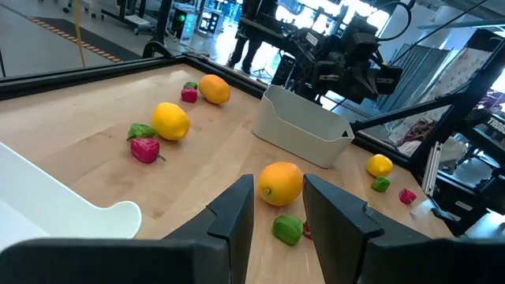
<question>How far is the orange fruit at (281, 177) displaced sideways from the gripper fingers?</question>
<answer>Right: 2.3 centimeters</answer>
<question>What lateral and vertical jog brings the TCP onto the line toward the white basket at (44, 211)?</question>
<answer>Left: 16.5 centimeters and down: 5.4 centimeters</answer>
<question>How far in the gripper's pointing direction does the orange fruit at (281, 177) lie beyond the fingertips?</question>
<answer>19.6 centimeters</answer>
